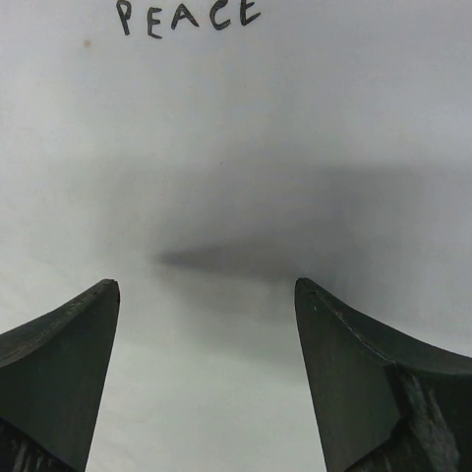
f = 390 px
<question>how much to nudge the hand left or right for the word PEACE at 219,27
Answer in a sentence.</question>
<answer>Centering the tool tip on the word PEACE at 219,27 calls for a sideways translation of 0.6 cm right.</answer>
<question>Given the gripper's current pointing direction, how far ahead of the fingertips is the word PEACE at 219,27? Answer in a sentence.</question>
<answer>Along where the gripper points, the separation between its tips and the word PEACE at 219,27 is 4.7 cm.</answer>
